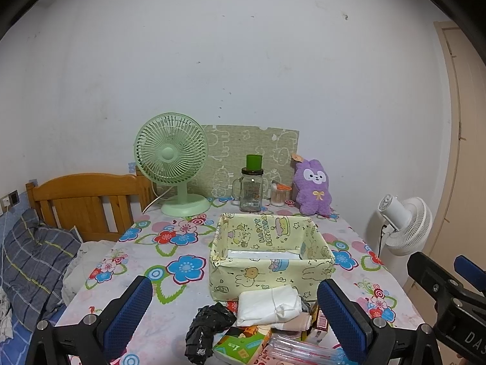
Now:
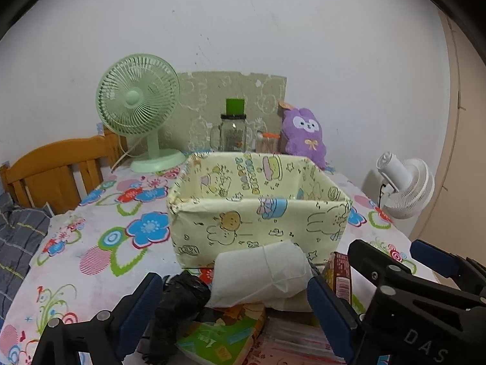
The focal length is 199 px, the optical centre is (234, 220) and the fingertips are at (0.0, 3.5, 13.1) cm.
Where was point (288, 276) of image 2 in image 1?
[286, 309]
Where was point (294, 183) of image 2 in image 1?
[299, 237]
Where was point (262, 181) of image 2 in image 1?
[274, 236]
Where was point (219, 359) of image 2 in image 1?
[241, 357]
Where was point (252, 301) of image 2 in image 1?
[262, 323]
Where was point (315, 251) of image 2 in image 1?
[309, 291]
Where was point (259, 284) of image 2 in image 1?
[267, 313]
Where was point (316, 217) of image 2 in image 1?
[308, 270]
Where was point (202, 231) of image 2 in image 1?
[232, 277]
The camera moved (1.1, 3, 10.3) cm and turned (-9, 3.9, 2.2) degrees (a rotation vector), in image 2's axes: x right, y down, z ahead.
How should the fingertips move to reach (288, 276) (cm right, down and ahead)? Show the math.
In image 1: (286, 309)
Lens distortion: too large to triangulate
Estimated depth ≈ 15.7 cm
Right of the camera ≈ 4.5 cm
Down from the camera ≈ 4.7 cm
Offset = (right, down, depth) - fingertips = (4.5, 4.7, 15.7) - (0.0, 3.5, 13.1) = (4.5, 1.2, 2.6) cm
Is that point where the fingertips would close? no
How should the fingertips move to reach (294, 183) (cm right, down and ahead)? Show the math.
In image 1: (299, 237)
Lens distortion: too large to triangulate
Estimated depth ≈ 32.6 cm
Right of the camera ≈ 10.3 cm
Down from the camera ≈ -6.5 cm
Offset = (right, down, depth) - fingertips = (10.3, -6.5, 32.6) - (0.0, 3.5, 13.1) = (10.3, -10.0, 19.5) cm
Is that point where the fingertips would close? no
